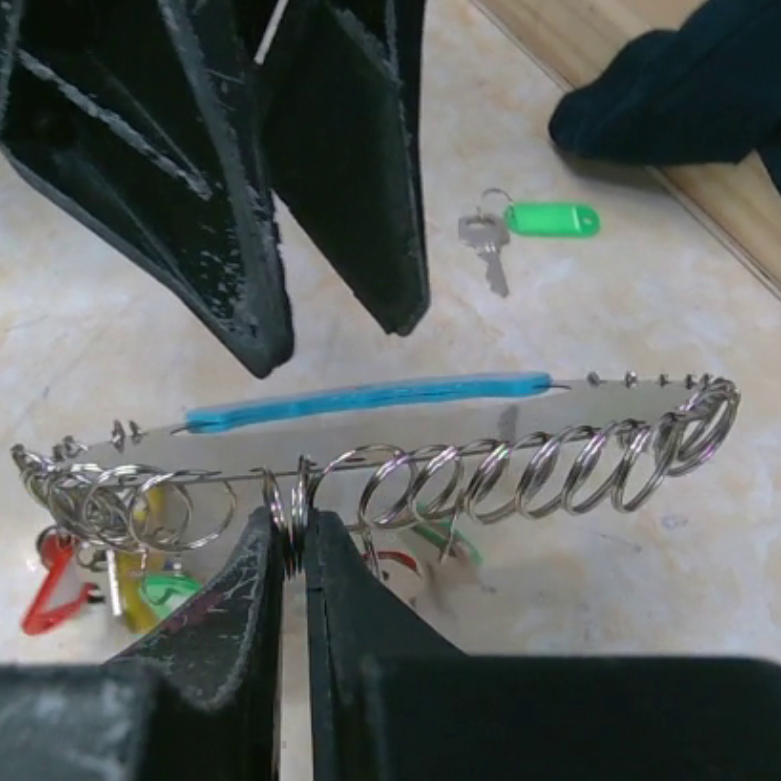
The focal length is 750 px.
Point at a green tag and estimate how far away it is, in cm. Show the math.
Pixel: (577, 220)
Opposite edges: (505, 219), (598, 219)
Apparent span = 598 - 505 = 93 px
True span ≈ 4.8 cm
Distance = focal length * true span / apparent span = 750 * 4.8 / 93 = 38.7 cm
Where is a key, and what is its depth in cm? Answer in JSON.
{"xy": [484, 230], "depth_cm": 37.3}
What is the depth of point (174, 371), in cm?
32.2
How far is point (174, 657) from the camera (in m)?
0.077
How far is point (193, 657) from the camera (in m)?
0.078
